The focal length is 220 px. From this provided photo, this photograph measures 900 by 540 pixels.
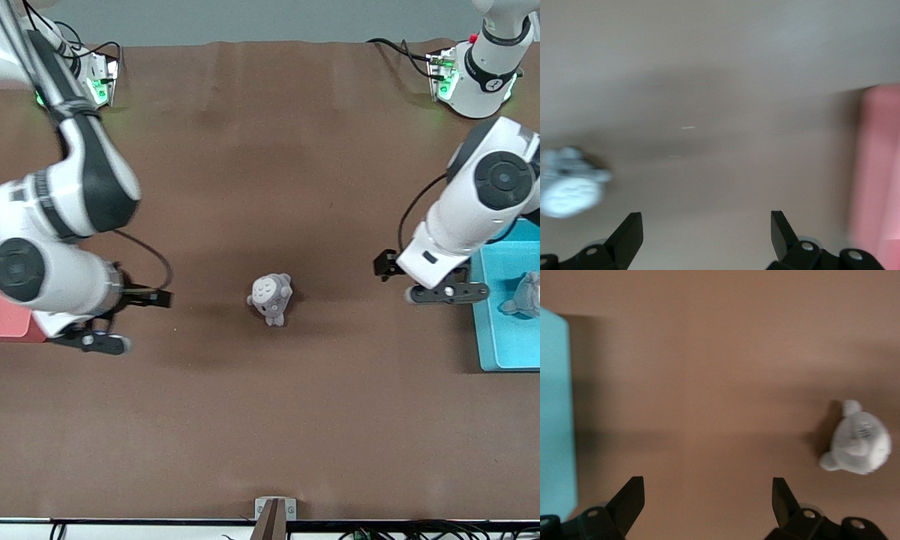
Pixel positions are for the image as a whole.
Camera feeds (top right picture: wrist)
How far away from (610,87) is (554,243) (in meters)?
0.366

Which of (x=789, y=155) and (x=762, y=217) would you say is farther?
(x=762, y=217)

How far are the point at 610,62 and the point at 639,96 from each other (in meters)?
0.067

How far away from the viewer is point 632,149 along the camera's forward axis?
376 millimetres

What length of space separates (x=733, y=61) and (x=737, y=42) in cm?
2.7

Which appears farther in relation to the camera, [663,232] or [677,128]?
[663,232]

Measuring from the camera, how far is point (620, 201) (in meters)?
0.413

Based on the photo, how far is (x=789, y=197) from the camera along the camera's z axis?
0.395 meters

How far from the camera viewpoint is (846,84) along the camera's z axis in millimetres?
325

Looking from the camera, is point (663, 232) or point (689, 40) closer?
point (689, 40)

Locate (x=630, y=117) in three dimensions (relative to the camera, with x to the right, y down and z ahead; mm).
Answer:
(-150, -30, 358)

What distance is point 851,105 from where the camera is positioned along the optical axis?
335 millimetres

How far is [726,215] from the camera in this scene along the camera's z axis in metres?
0.414

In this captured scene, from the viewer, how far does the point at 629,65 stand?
0.329 m

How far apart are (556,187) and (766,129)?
364 millimetres

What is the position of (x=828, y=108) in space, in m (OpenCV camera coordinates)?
(0.168, -0.043, 0.338)

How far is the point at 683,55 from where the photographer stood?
0.322m
